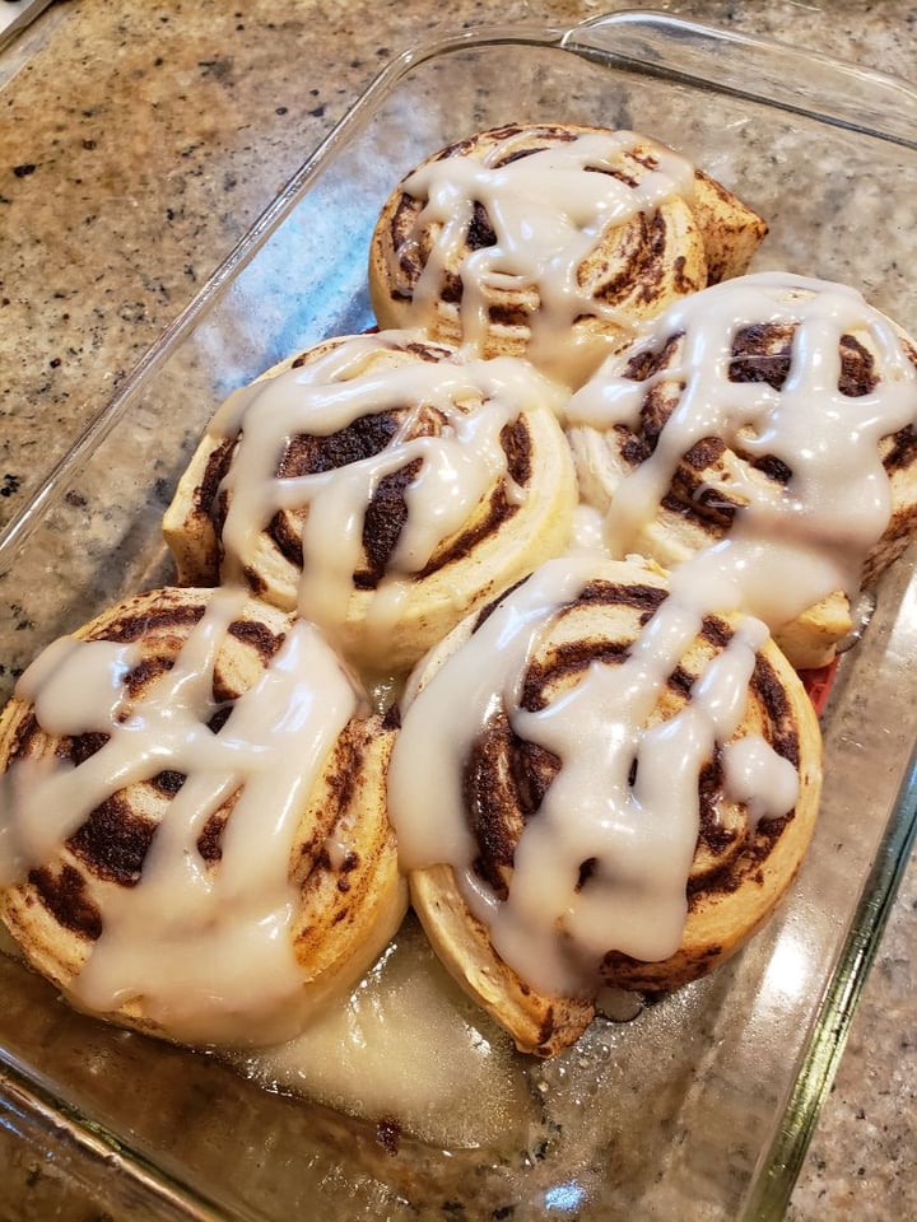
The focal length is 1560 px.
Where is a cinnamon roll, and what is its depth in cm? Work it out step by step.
Pixel: (599, 792)
Opposite edges: (496, 1017), (690, 586)
Size in the image = sqrt((690 - 496)**2 + (1017 - 586)**2) = 473 px
Physical size ~ 9.8 cm
Depth = focal length * physical size / size in the image = 1560 * 9.8 / 473 = 32.3 cm
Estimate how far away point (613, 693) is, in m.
0.322
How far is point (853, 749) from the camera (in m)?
0.375
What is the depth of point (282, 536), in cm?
36.1
